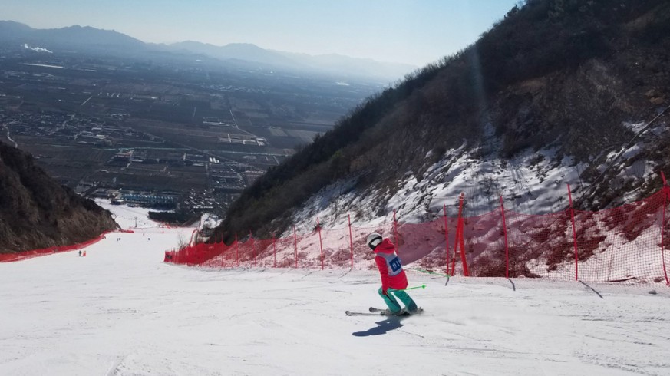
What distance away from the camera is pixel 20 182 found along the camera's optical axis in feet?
146

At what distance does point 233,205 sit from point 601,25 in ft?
92.5

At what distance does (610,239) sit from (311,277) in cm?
671

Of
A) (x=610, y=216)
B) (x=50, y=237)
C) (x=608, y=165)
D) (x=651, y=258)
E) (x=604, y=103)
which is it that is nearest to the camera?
(x=651, y=258)

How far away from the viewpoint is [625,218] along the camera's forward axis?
11133mm

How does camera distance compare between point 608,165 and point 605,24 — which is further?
point 605,24

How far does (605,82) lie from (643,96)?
2039 millimetres

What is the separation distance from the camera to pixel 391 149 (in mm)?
27000

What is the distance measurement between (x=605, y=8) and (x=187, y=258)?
911 inches

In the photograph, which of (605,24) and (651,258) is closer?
(651,258)

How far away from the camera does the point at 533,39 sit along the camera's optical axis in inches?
967

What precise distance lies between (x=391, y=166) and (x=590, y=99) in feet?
30.8

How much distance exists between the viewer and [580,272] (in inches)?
401

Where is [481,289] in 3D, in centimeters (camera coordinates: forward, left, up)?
(945, -259, -180)

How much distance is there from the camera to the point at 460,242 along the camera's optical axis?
11508mm

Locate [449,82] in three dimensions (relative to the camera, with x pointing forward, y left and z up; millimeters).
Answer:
(26703, -5708, 5268)

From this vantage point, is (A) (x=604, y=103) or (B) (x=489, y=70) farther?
(B) (x=489, y=70)

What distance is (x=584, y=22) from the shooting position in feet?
76.8

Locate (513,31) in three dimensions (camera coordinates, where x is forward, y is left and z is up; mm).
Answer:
(26828, -8968, 7832)

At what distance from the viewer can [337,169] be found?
1165 inches

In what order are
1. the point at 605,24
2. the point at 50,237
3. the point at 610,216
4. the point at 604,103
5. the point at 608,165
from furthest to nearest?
the point at 50,237 > the point at 605,24 > the point at 604,103 > the point at 608,165 > the point at 610,216

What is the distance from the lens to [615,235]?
10734 millimetres

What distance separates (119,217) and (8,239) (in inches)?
1567
